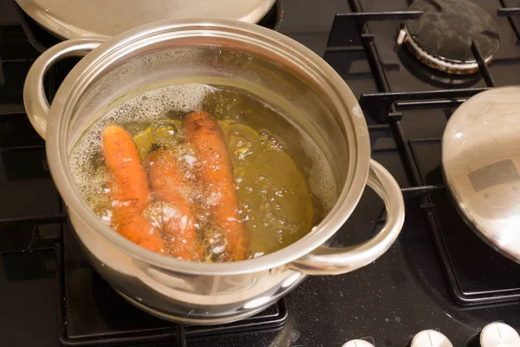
Operator: What's the distance from my viewpoint to the carrot at (218, 181) in mm?
Robot: 628 mm.
